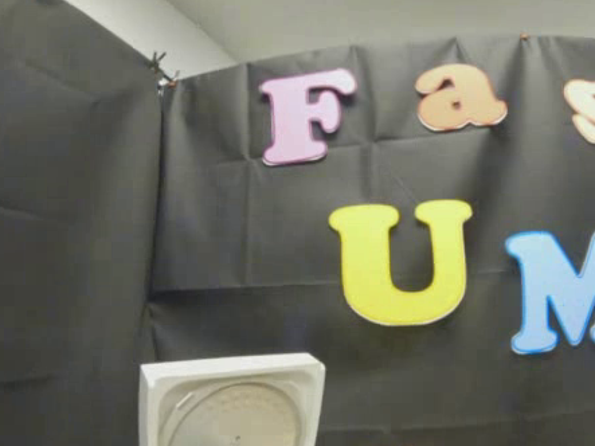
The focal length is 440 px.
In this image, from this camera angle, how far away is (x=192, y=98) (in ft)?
4.75

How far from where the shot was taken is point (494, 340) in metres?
0.89

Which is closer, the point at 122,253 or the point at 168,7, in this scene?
the point at 122,253

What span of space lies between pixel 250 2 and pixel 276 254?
2.37 m

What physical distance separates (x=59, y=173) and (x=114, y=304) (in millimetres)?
414

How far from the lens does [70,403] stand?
0.80m

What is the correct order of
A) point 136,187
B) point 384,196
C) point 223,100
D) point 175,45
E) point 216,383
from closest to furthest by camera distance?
point 216,383 < point 384,196 < point 136,187 < point 223,100 < point 175,45

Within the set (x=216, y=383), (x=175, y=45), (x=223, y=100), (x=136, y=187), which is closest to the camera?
(x=216, y=383)

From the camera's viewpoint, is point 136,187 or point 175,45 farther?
point 175,45

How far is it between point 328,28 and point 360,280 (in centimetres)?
248.0

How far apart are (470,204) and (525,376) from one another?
1.597ft

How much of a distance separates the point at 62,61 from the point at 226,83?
0.57 meters

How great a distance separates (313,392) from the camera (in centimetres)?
55.3

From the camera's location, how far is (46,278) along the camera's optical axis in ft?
2.77

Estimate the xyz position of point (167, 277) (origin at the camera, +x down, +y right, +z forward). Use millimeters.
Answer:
(172, -372, 1175)

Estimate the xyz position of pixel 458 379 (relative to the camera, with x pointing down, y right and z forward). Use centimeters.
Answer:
(39.1, 38.3, 88.0)

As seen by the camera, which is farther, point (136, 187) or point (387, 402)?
point (136, 187)

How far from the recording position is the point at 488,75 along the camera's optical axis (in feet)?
3.74

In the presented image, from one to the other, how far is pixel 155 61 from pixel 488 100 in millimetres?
1182

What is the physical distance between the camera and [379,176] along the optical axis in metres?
1.12

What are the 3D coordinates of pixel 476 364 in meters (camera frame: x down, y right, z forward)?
(0.351, 0.423, 0.881)

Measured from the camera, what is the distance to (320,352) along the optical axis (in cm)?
98.9

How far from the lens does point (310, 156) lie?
120.4 centimetres
